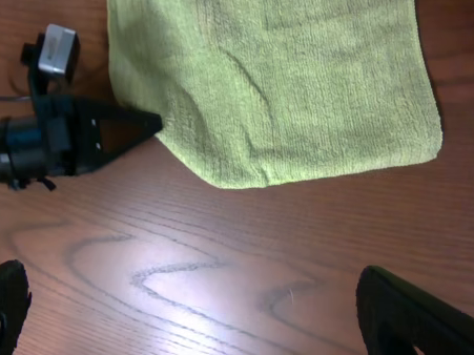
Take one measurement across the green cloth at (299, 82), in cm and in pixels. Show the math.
True span ≈ 31.0 cm
Opposite edges: (111, 82), (429, 82)
Span in the image = 429 − 111 = 318 px
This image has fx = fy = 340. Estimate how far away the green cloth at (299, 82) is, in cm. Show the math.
Depth = focal length × true span ÷ span in the image = 340 × 31.0 ÷ 318 = 33.1 cm
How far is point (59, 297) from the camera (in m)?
0.41
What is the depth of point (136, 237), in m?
0.38
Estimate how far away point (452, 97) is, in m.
0.28
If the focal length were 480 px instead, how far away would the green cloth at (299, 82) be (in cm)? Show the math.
Depth = focal length × true span ÷ span in the image = 480 × 31.0 ÷ 318 = 46.8 cm
